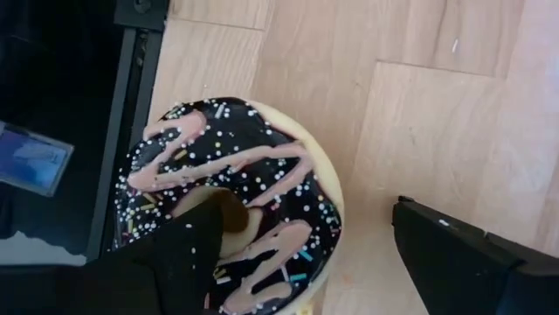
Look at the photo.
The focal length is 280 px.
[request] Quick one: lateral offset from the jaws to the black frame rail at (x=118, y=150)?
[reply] Best guess: 3 in left.
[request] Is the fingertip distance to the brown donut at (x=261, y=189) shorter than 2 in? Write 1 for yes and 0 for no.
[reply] 1
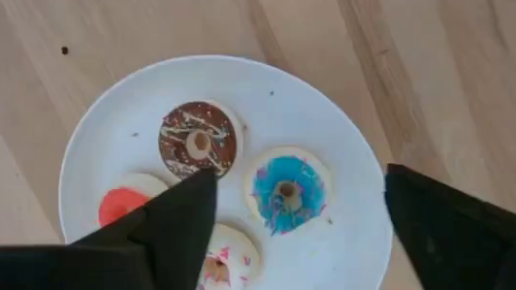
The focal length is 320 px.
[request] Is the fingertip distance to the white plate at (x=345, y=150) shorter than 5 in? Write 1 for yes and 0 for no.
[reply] 1
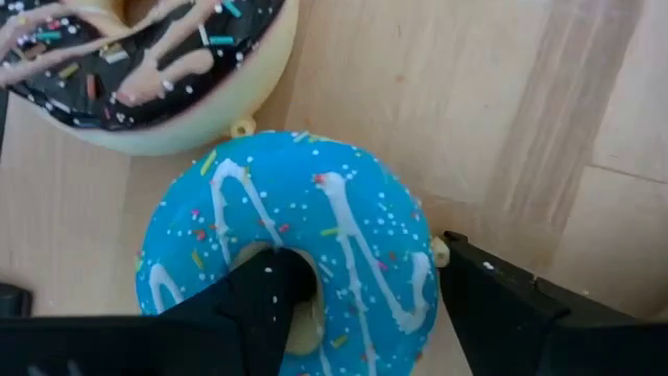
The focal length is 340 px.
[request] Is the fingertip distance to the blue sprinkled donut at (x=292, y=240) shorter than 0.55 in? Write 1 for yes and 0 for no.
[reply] 0
